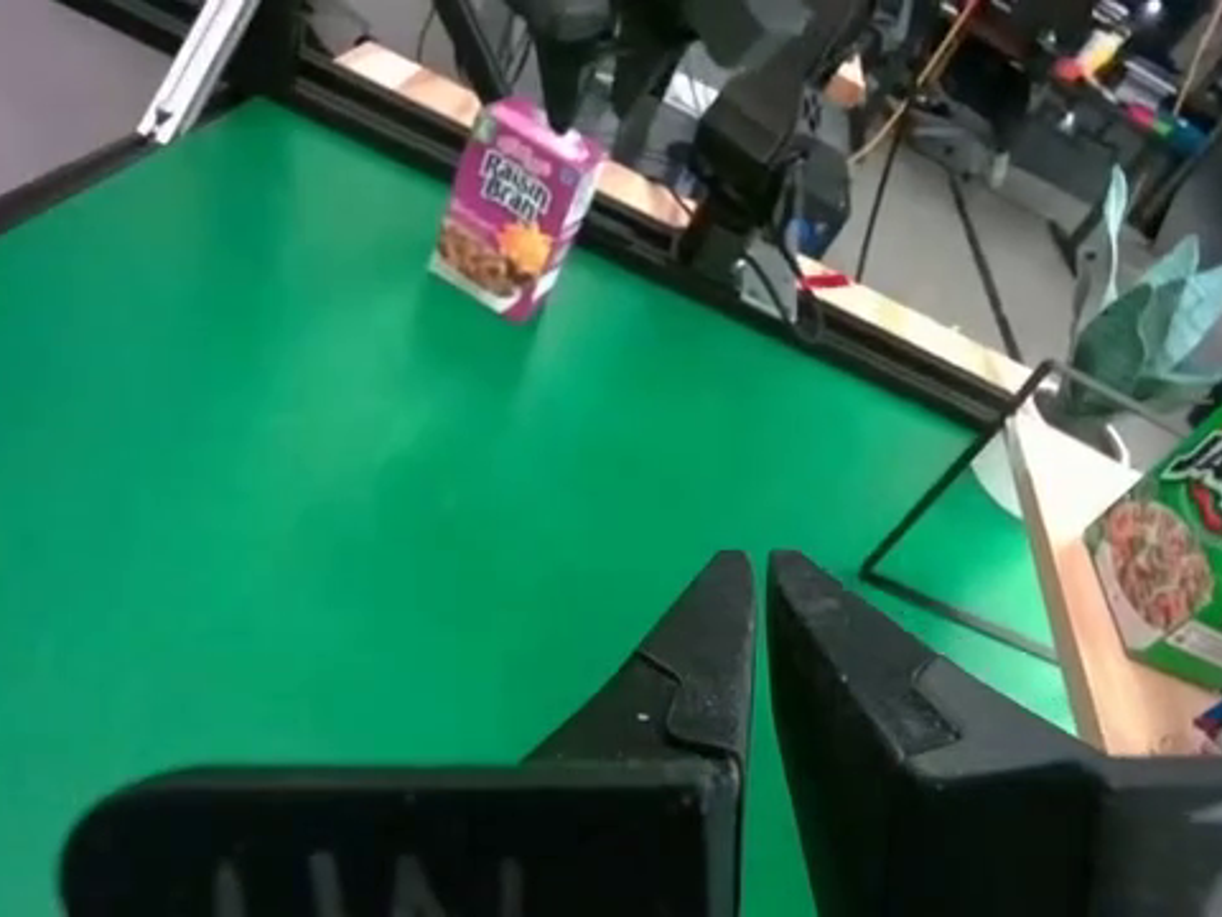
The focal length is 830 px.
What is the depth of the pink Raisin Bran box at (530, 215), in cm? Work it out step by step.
Physical size ≈ 7.9 cm
Edges: (456, 181), (574, 236)
Size in pixels = √((574 − 456)² + (236 − 181)²) = 130 px
Distance from the camera = focal length × physical size / size in pixels = 830 × 7.9 / 130 = 50.4 cm
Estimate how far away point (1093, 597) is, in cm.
34.0
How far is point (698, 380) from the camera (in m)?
0.601
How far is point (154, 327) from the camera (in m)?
0.421
